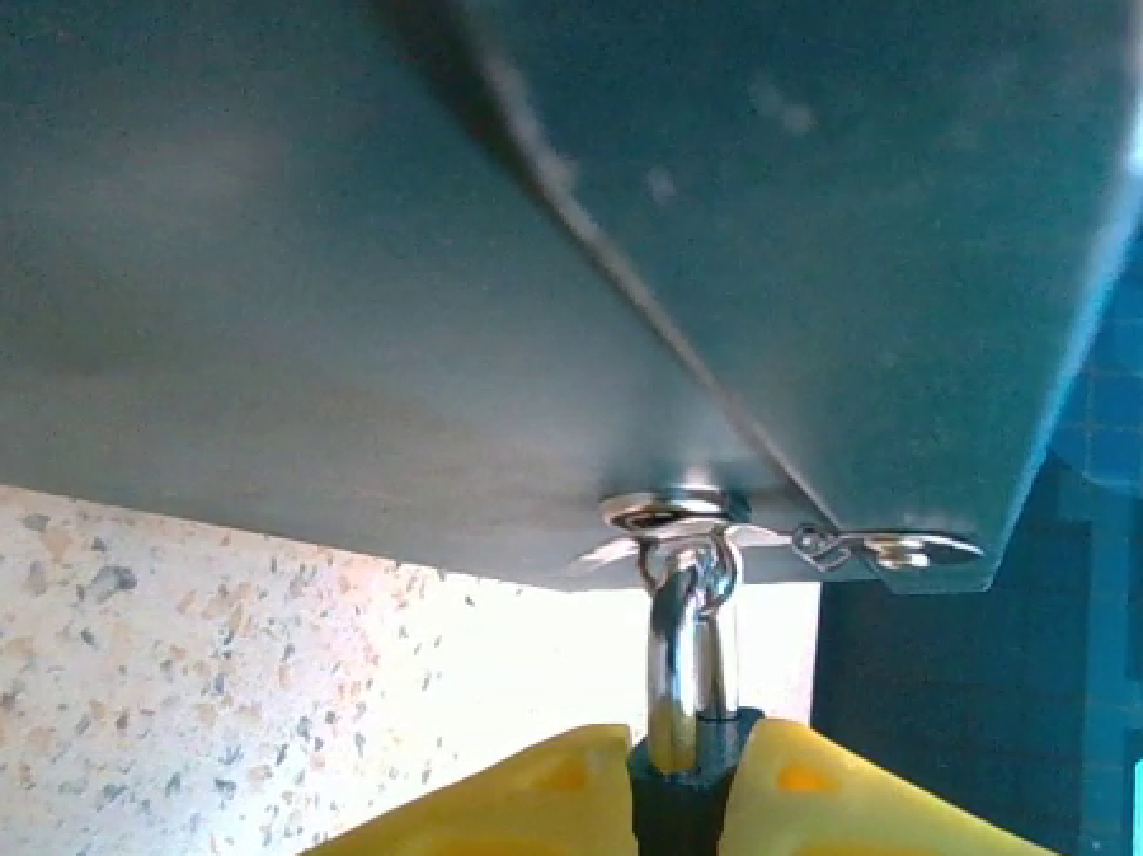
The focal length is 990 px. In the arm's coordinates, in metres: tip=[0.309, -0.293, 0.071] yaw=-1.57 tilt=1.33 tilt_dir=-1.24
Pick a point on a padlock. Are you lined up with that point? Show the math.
Padlock: at (684, 664)
Where the gripper would land, going straight down: (147, 706)
Error right in the image ≈ -0.005 m (as if seen from straight overhead; perspective puts the point's pixel right of the landing spot)
Error up in the image ≈ 0.014 m
Image right, in the arm's axes = (cos(yaw), sin(yaw)) = (cos(-1.57), sin(-1.57)) = (0.001, -1.000)
Image up, in the arm's axes = (-sin(yaw), cos(yaw)) = (1.000, 0.001)
Move = error right × image right + error up × image up = -0.005 × (0.001, -1.000) + 0.014 × (1.000, 0.001) = (0.014, 0.005) m
Target = tip + move = (0.309, -0.293) + (0.014, 0.005) = (0.323, -0.288) m
Length of the move = √(0.014² + 0.005²) = 0.015 m
Lined up (within 0.02 m)? 0.015 < 0.02, so yes
